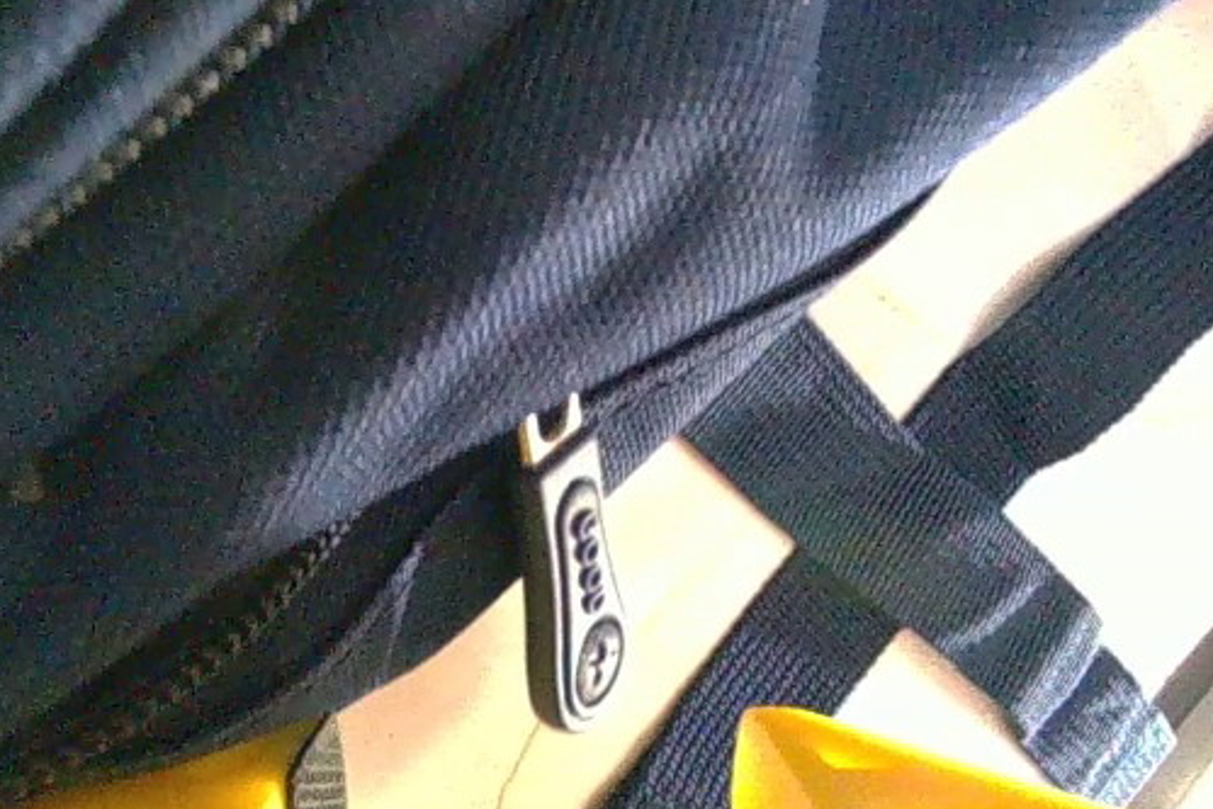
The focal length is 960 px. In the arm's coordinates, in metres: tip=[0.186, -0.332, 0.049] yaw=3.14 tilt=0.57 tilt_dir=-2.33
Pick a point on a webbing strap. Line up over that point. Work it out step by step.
Webbing strap: at (890, 501)
Where the gripper would land: (448, 663)
Offset right in the image: about 0.070 m
Offset up in the image: about 0.015 m
Image right, in the arm's axes = (cos(yaw), sin(yaw)) = (cos(3.14), sin(3.14)) = (-1.000, 0.002)
Image up, in the arm's axes = (-sin(yaw), cos(yaw)) = (-0.002, -1.000)
Move = offset right * image right + offset up * image up = 0.070 * (-1.000, 0.002) + 0.015 * (-0.002, -1.000) = (-0.070, -0.015) m
Goal = tip + move = (0.186, -0.332) + (-0.070, -0.015) = (0.116, -0.347) m
Distance to move = sqrt((-0.070)^2 + (-0.015)^2) = 0.072 m
Lined up before moving (within 0.02 m)? 0.072 >= 0.02, so no
